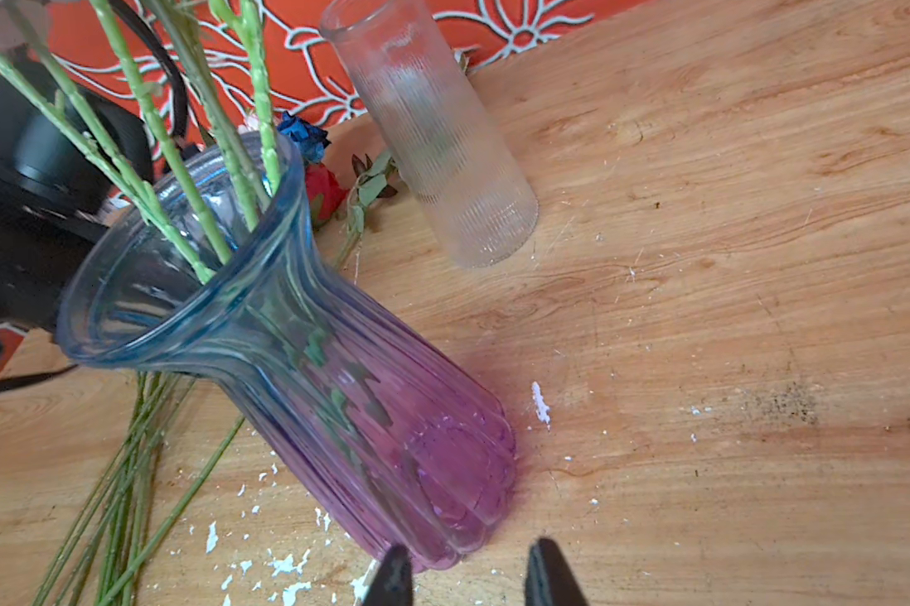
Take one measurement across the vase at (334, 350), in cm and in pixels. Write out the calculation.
Actual span ≈ 22.4 cm
Endpoints: (126, 215), (514, 467)
Span in pixels = √((514 − 126)² + (467 − 215)²) = 463 px
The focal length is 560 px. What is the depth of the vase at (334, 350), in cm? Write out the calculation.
Depth = focal length × actual span / span in pixels = 560 × 22.4 / 463 = 27.1 cm
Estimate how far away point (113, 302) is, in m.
0.209
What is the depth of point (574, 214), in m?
0.436
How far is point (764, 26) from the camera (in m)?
0.475
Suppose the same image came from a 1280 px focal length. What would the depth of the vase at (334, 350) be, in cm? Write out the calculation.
Depth = focal length × actual span / span in pixels = 1280 × 22.4 / 463 = 61.9 cm
